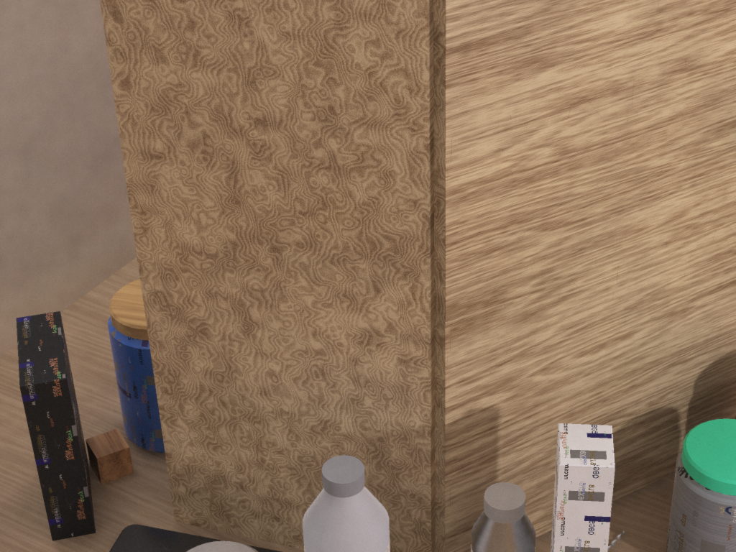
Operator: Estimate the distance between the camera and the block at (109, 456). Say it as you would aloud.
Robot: one thousand two hundred one millimetres
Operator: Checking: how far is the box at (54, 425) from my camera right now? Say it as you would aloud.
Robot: one thousand ninety-two millimetres
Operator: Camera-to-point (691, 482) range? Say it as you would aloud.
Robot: one thousand forty-eight millimetres
